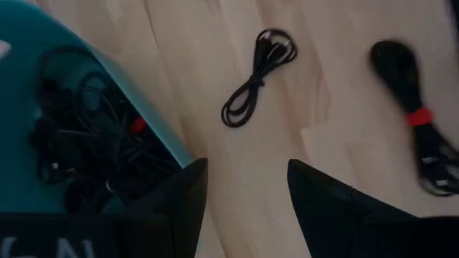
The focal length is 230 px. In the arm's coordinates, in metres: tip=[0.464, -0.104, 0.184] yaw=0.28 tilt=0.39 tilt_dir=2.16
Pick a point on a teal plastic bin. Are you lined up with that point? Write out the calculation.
Teal plastic bin: at (32, 32)
Going straight down, the gripper lands at: (258, 150)
Error right in the picture ~ -0.213 m
Error up in the picture ~ 0.118 m
Picture right, in the arm's axes = (cos(yaw), sin(yaw)) = (cos(0.28), sin(0.28)) = (0.961, 0.276)
Picture up, in the arm's axes = (-sin(yaw), cos(yaw)) = (-0.276, 0.961)
Move = error right * picture right + error up * picture up = -0.213 * (0.961, 0.276) + 0.118 * (-0.276, 0.961) = (-0.237, 0.055) m
Target = tip + move = (0.464, -0.104) + (-0.237, 0.055) = (0.227, -0.049) m
Distance to move = sqrt((-0.237)**2 + 0.055**2) = 0.243 m
Lined up (within 0.02 m)? 0.243 >= 0.02, so no
